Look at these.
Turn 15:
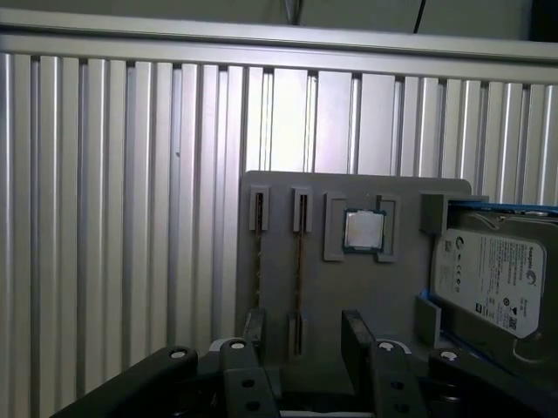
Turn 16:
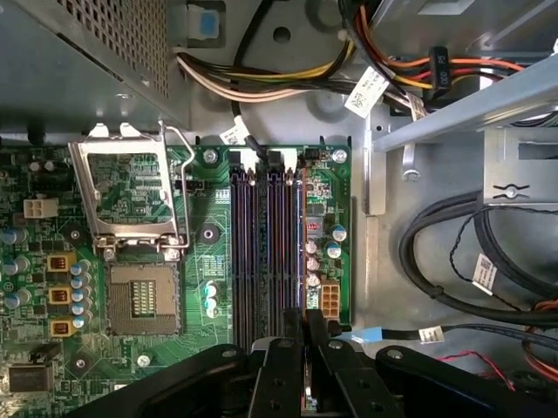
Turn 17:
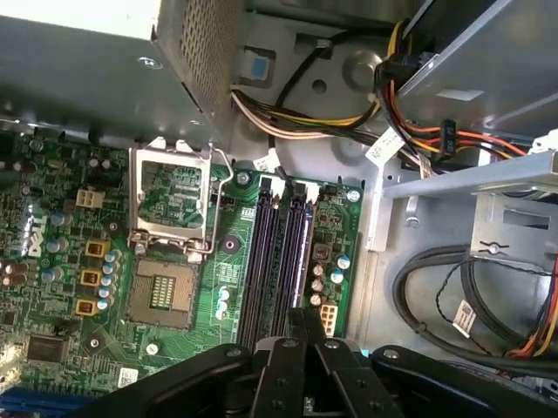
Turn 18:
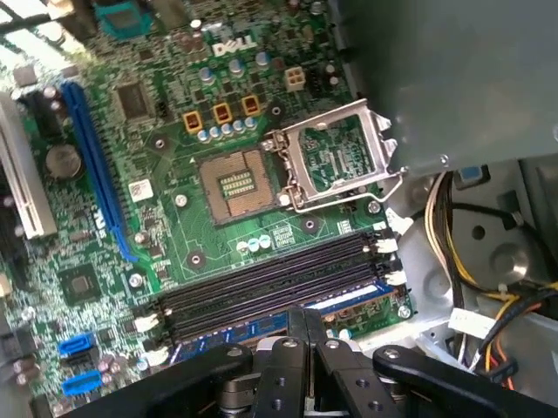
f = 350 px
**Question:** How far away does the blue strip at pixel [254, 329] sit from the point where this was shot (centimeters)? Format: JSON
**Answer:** {"answer_cm": 20.2}

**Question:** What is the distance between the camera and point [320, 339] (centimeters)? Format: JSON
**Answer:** {"answer_cm": 12.6}

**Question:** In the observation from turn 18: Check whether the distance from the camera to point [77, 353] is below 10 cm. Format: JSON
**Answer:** {"answer": false}

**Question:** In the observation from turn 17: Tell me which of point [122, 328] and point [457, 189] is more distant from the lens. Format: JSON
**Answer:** {"answer": "point [122, 328]"}

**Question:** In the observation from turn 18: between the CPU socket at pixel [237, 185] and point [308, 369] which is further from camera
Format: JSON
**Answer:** {"answer": "CPU socket at pixel [237, 185]"}

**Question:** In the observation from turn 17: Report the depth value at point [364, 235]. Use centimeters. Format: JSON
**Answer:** {"answer_cm": 23.5}

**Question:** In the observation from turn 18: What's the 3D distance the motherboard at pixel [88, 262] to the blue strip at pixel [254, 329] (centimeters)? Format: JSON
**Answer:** {"answer_cm": 11.0}

